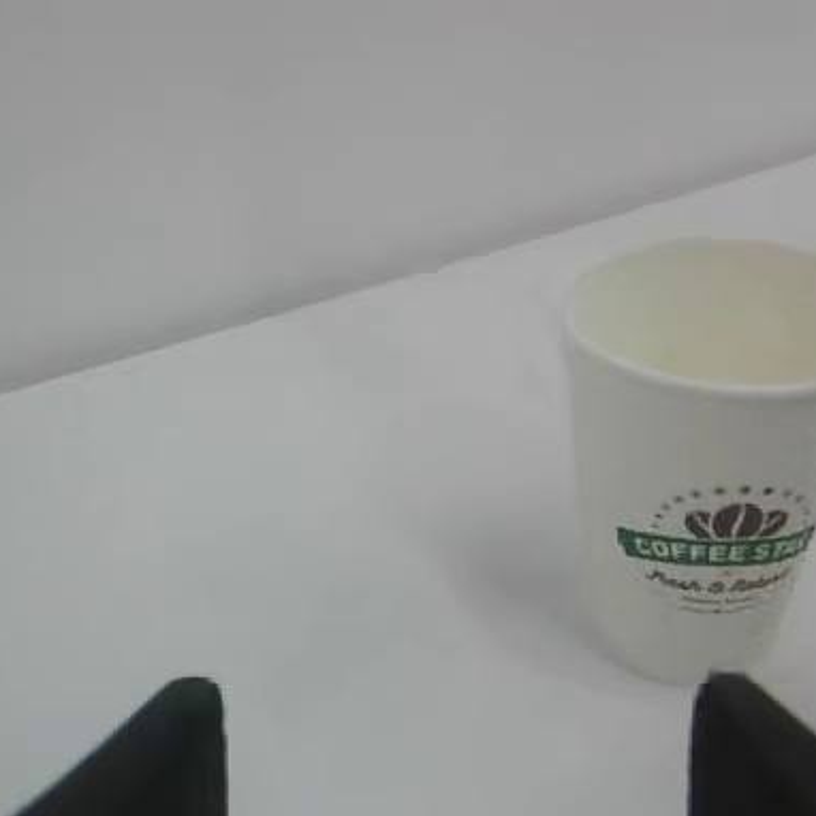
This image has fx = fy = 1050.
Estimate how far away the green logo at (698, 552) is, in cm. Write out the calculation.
Actual size: about 4.8 cm
Edge pixels: (632, 559), (811, 541)
Apparent size = sqrt((811 - 632)^2 + (559 - 541)^2) = 180 px
Distance from the camera = focal length * actual size / apparent size = 1050 * 4.8 / 180 = 28.0 cm
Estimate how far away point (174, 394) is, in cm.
46.6
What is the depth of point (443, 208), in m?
0.56
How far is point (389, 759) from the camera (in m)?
0.30
